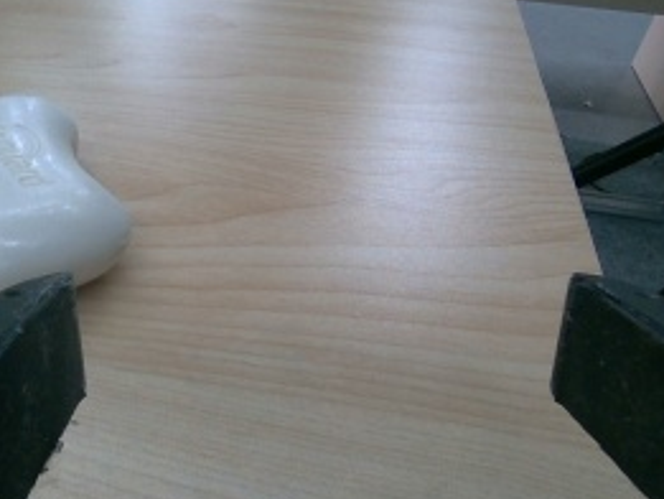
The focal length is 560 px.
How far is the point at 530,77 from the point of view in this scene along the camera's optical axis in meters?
0.29

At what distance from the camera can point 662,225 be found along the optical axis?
150.2 centimetres

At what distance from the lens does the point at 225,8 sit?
341mm

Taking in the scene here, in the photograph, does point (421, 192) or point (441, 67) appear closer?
point (421, 192)

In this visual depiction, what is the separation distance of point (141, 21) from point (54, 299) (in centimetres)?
28.8

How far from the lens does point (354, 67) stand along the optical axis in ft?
0.95

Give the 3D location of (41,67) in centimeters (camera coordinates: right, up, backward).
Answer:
(-14.7, 9.3, -26.9)

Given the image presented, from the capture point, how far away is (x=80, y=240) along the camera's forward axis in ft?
0.48

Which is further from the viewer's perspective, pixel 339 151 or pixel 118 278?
pixel 339 151

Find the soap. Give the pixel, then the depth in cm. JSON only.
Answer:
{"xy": [21, 199], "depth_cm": 14.4}

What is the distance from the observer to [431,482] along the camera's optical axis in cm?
12.8

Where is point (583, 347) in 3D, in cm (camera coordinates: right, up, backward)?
(3.8, -1.5, -8.8)

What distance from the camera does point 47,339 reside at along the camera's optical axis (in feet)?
0.25

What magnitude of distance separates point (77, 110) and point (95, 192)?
10.5 cm

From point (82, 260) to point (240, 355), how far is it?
5.0 centimetres

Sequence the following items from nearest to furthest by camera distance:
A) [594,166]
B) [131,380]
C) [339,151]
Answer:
[131,380], [339,151], [594,166]

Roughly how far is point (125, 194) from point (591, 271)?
0.529 feet

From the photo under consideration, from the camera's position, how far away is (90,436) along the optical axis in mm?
126
